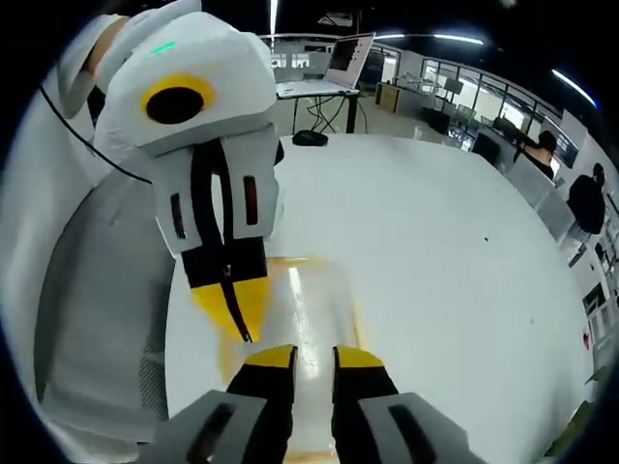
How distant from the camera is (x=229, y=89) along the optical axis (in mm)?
64

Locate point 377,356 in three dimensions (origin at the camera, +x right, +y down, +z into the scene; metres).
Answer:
(0.076, 0.124, 0.199)

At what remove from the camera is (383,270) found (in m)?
0.272

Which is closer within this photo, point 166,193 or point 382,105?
point 166,193

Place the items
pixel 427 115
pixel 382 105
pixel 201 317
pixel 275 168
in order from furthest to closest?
pixel 382 105, pixel 427 115, pixel 275 168, pixel 201 317

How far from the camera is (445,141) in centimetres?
303.8

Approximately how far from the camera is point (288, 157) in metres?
0.468

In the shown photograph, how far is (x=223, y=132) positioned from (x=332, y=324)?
21.5 centimetres

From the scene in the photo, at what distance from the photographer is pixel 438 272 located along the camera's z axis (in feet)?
0.888

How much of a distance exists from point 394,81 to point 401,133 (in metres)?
2.568

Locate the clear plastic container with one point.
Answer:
(311,307)

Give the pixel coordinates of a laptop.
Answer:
(353, 58)

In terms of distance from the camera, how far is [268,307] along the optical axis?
235mm

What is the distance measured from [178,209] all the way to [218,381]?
0.190m

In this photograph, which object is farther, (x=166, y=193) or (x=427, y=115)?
(x=427, y=115)

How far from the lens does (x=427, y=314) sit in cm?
22.9

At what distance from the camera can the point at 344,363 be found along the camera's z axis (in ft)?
0.291

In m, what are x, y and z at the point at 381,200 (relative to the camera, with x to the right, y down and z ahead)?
(0.137, -0.090, 0.370)

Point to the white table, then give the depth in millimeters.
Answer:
[445,242], 309 millimeters

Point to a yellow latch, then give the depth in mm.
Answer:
(290,262), 278 mm

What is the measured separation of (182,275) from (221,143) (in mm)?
234
